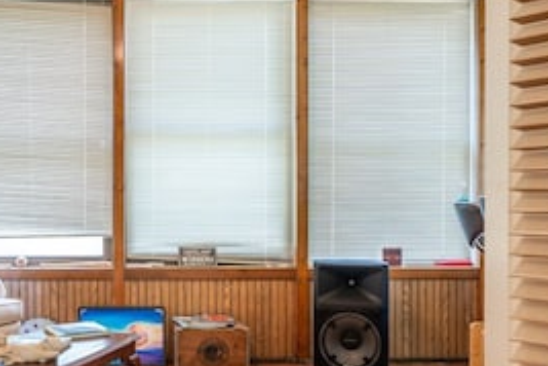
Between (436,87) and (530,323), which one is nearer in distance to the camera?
(530,323)

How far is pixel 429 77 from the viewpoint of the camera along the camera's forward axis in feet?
17.9

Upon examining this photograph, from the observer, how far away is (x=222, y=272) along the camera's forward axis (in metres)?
4.96

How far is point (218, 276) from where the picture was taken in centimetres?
496

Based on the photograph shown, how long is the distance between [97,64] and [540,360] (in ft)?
13.8

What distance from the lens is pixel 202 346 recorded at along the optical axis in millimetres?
4391

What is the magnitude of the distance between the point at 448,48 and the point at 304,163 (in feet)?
5.21

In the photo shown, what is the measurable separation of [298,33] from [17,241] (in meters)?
2.88

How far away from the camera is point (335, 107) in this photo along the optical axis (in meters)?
5.28

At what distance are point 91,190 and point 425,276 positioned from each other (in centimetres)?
281

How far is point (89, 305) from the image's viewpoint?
15.6 ft

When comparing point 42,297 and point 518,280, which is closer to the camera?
point 518,280

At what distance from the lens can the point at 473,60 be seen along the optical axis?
5541 mm

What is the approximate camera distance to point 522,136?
1617 mm

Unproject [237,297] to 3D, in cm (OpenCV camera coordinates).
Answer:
(-32, 92, 497)

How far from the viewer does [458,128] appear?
5.49 metres

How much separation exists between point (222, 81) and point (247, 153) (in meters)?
0.64

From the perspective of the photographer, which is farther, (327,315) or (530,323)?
(327,315)

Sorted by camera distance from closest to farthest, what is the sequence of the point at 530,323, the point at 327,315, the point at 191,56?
the point at 530,323, the point at 327,315, the point at 191,56

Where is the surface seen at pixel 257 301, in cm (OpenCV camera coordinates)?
(-16, 95, 500)

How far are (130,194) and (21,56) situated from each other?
4.79 ft

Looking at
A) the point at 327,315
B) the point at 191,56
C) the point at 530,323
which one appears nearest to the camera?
the point at 530,323

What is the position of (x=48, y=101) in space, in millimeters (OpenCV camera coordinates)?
(-1882, -675, 4897)
